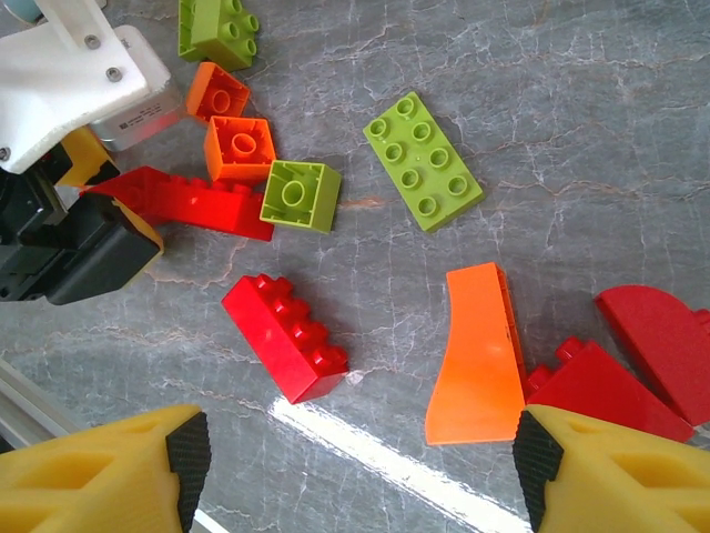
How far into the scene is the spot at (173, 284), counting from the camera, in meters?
0.272 m, roughly.
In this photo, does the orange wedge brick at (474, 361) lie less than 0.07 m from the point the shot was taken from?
no
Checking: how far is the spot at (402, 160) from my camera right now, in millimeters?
The depth is 206 mm.
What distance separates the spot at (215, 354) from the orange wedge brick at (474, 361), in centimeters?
My estimate is 15.6 cm.
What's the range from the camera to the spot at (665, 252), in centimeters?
I'd say 16.6 cm.
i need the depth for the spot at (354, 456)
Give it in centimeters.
It's 20.7 cm away.
